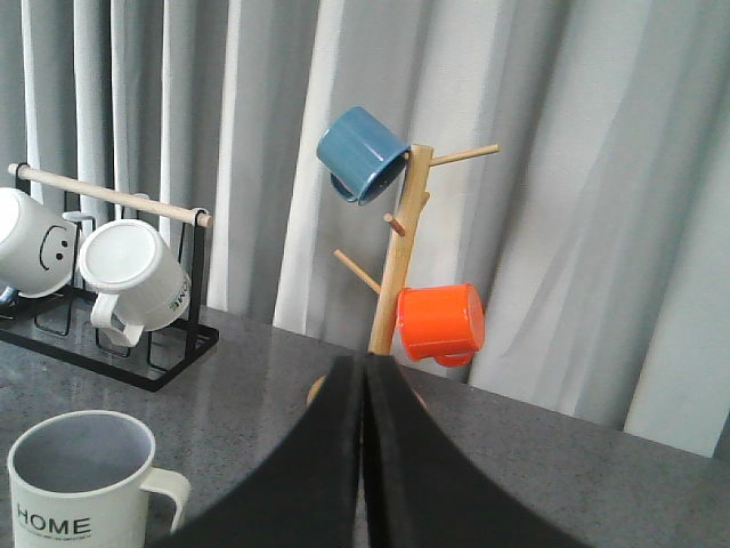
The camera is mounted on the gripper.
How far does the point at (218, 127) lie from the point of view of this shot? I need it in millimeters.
724
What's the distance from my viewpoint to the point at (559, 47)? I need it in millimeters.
582
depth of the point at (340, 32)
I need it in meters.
0.613
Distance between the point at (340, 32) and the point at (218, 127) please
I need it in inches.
8.3
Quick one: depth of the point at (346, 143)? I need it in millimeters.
523
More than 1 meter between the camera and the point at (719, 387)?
no
